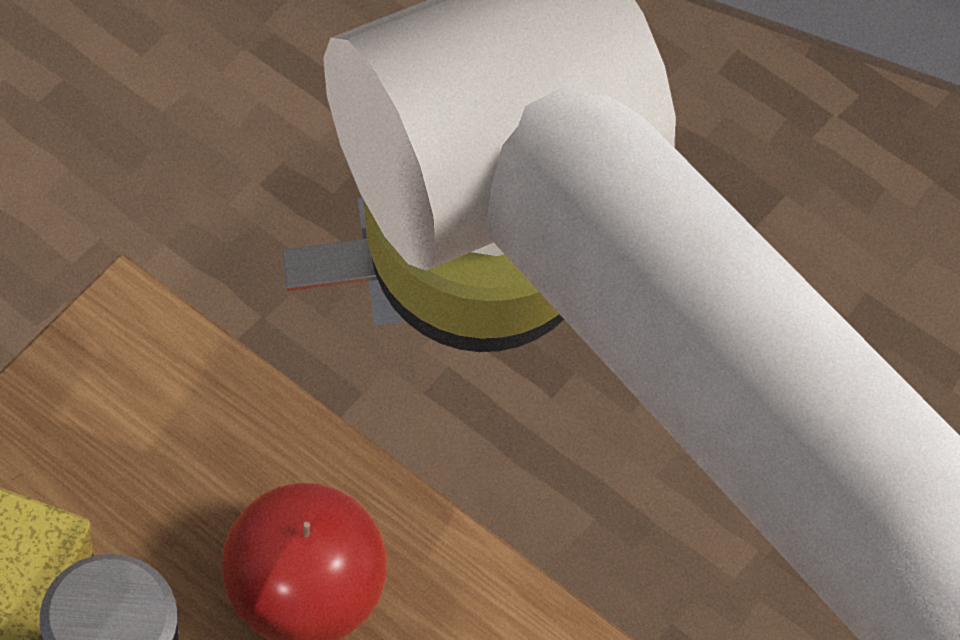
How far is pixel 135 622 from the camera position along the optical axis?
1.083 meters

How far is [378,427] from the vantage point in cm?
216.5

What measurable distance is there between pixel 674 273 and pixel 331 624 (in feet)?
1.895

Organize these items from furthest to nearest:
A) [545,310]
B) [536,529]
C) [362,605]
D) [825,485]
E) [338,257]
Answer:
1. [536,529]
2. [362,605]
3. [338,257]
4. [545,310]
5. [825,485]

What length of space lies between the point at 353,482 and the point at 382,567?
7.6 cm

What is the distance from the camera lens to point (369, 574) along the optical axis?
1.190 meters

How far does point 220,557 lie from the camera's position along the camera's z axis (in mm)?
1245

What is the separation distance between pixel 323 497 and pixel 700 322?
1.910 feet

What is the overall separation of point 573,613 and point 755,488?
630mm

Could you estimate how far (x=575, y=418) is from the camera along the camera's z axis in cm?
218.2

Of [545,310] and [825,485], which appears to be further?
[545,310]

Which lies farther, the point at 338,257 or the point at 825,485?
the point at 338,257

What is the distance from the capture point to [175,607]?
3.580 feet

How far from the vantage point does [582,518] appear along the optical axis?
214.2cm

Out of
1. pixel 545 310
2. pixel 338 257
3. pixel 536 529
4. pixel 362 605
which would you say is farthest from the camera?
pixel 536 529

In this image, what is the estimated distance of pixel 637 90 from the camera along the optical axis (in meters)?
0.674

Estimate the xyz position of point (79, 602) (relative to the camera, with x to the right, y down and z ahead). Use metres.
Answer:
(-0.155, 0.109, 1.085)

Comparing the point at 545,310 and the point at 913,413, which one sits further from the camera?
the point at 545,310

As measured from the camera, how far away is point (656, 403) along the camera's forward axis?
642mm

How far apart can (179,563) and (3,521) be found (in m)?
0.084

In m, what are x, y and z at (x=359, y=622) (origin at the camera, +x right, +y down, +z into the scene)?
(-0.052, 0.129, 1.201)

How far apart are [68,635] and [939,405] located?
1248 millimetres

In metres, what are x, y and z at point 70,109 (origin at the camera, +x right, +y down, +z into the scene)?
(-0.332, -0.171, 2.279)
